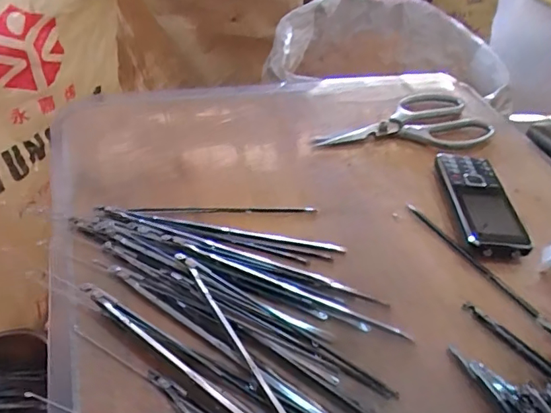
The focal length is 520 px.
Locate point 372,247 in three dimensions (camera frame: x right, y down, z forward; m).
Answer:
(0.078, 0.033, 0.413)

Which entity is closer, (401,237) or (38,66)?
(401,237)

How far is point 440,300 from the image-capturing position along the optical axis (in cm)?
37.9

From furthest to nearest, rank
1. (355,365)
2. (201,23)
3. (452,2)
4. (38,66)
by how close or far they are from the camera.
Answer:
(452,2)
(201,23)
(38,66)
(355,365)

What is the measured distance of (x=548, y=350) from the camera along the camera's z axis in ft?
1.179

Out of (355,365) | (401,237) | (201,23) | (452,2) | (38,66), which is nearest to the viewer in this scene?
(355,365)

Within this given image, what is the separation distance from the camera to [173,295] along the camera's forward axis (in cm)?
35.3

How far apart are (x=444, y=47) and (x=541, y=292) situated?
56.4 centimetres

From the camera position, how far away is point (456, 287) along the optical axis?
393 millimetres

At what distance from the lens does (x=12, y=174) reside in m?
0.712

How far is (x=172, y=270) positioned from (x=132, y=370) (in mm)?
75

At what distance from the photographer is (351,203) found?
44.8 cm

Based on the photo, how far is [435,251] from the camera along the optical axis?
1.376ft

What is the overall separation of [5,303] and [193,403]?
0.745 metres

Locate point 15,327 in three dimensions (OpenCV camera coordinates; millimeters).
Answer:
(-462, 215, 917)

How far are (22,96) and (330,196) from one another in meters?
0.476

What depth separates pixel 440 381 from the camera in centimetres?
32.9

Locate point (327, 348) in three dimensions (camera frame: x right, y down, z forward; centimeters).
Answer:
(3.4, 9.2, 33.5)

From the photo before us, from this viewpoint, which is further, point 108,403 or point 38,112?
point 38,112

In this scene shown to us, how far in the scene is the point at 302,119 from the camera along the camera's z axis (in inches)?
20.76

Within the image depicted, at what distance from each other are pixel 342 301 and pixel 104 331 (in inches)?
6.39

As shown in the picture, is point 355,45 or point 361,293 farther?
point 355,45

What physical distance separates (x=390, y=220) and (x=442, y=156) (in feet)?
0.329
